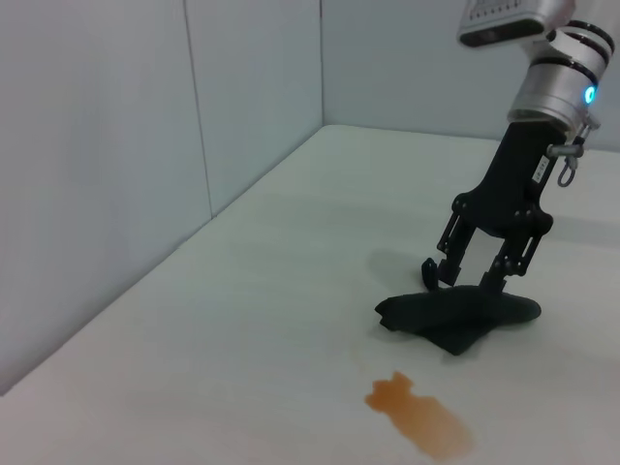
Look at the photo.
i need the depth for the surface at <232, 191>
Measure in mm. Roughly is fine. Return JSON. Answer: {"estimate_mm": 810}
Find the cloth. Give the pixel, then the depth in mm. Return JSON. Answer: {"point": [459, 312], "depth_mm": 544}
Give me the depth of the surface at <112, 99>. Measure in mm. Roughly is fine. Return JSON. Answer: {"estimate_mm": 568}
